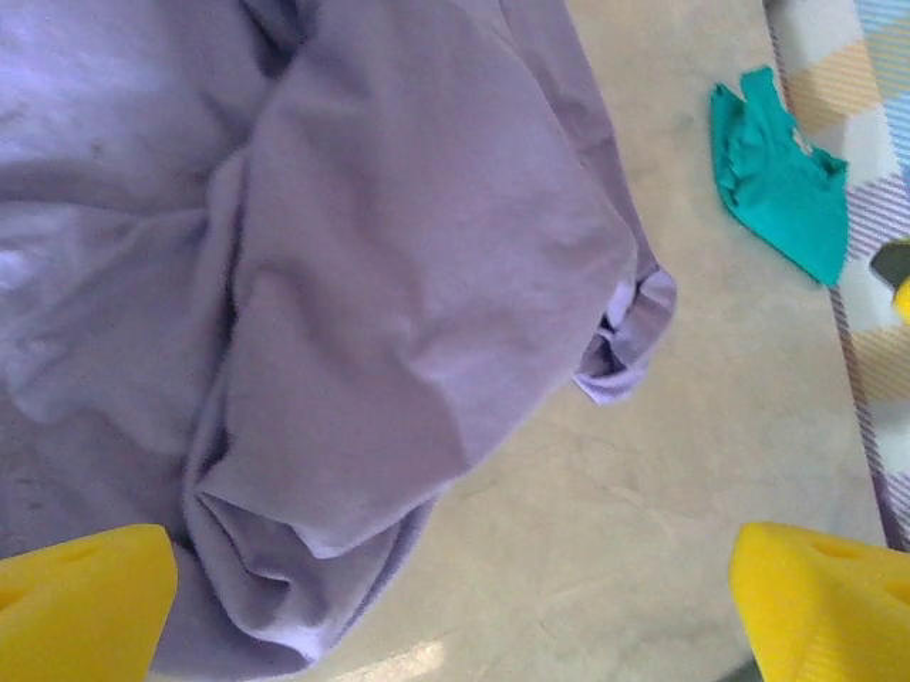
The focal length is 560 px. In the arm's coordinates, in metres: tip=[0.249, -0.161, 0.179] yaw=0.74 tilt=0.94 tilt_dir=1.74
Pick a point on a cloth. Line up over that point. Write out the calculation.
Cloth: at (398, 283)
Where the gripper would land: (221, 531)
Error right in the image ≈ 0.053 m
Error up in the image ≈ 0.098 m
Image right, in the arm's axes = (cos(yaw), sin(yaw)) = (cos(0.74), sin(0.74)) = (0.738, 0.674)
Image up, in the arm's axes = (-sin(yaw), cos(yaw)) = (-0.674, 0.738)
Move = error right * image right + error up * image up = 0.053 * (0.738, 0.674) + 0.098 * (-0.674, 0.738) = (-0.027, 0.108) m
New position = tip + move = (0.249, -0.161) + (-0.027, 0.108) = (0.222, -0.053) m
Distance to move = sqrt((-0.027)^2 + 0.108^2) = 0.111 m
Already lined up (within 0.02 m)? 0.111 >= 0.02, so no
